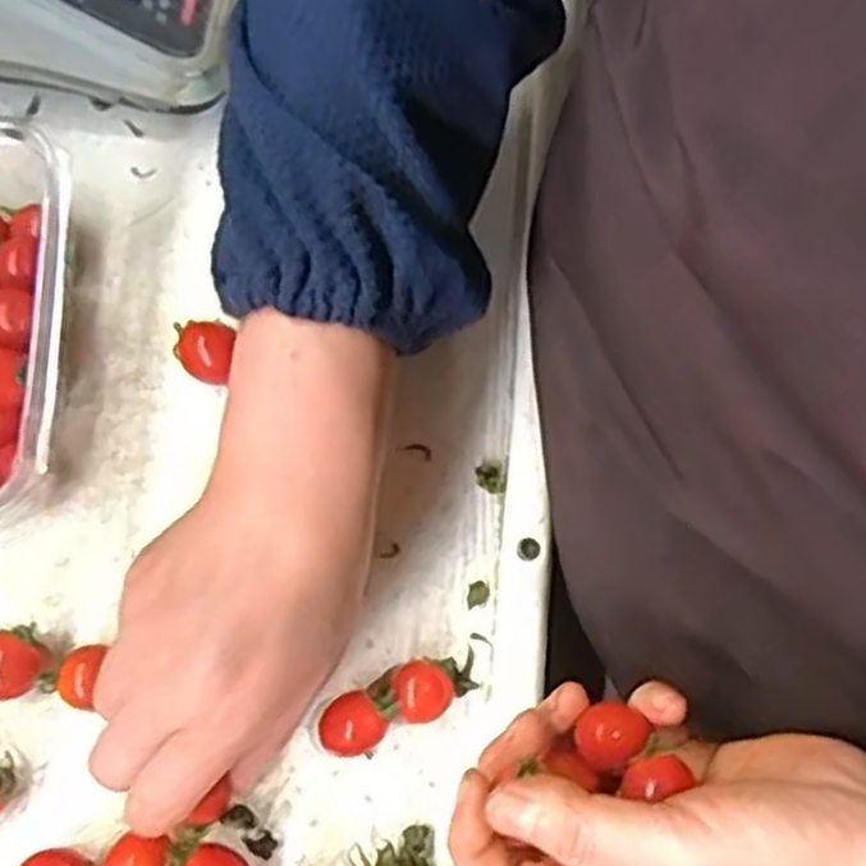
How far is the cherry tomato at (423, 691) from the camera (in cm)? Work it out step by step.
Edge pixels: (392, 691), (456, 691)
Physical span: about 2.5 cm
Span in the image = 456 - 392 = 64 px
Focal length: about 980 px
Depth = focal length * physical span / span in the image = 980 * 2.5 / 64 = 38.3 cm
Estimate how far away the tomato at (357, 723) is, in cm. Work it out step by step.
Edge pixels: (317, 724), (389, 724)
Physical span: about 2.8 cm
Span in the image = 389 - 317 = 72 px
Depth = focal length * physical span / span in the image = 980 * 2.8 / 72 = 38.1 cm
